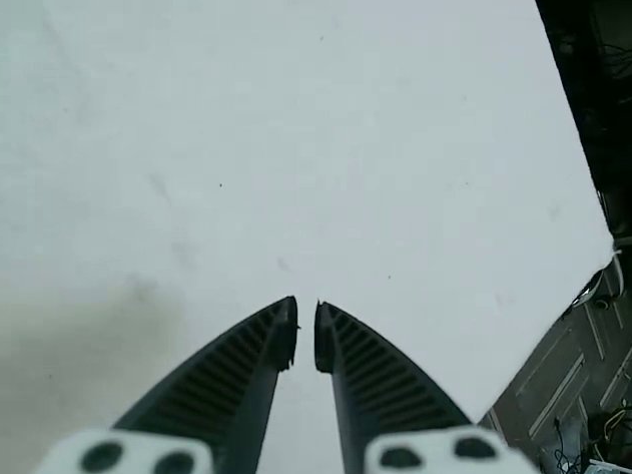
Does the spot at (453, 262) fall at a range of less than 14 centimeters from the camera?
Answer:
No
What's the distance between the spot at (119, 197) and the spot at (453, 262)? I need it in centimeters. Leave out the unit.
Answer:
18.3
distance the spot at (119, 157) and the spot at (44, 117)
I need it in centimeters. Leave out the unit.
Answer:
2.4
